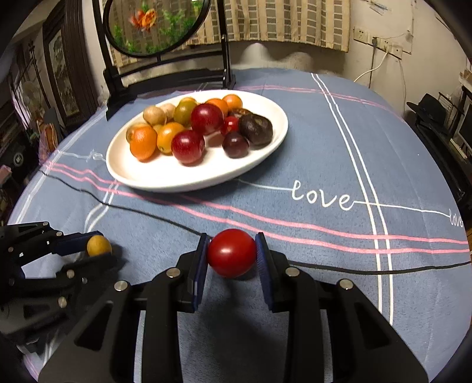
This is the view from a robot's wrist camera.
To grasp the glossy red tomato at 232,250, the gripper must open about 3.0 cm.
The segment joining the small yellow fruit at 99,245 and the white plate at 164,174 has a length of 11.2 cm.
